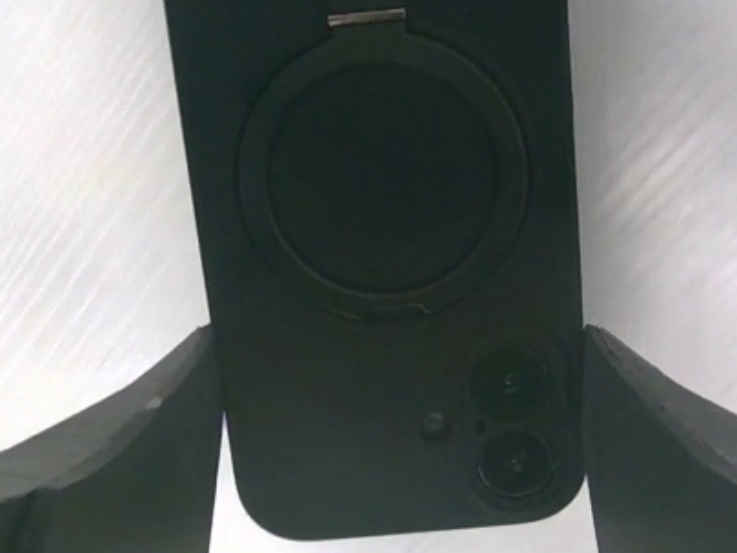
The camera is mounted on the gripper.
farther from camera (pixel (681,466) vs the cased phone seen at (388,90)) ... The cased phone seen at (388,90).
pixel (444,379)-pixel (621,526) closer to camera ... Pixel (621,526).
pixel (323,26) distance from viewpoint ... 0.125 m.
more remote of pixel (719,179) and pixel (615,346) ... Pixel (719,179).
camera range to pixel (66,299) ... 0.192 m.
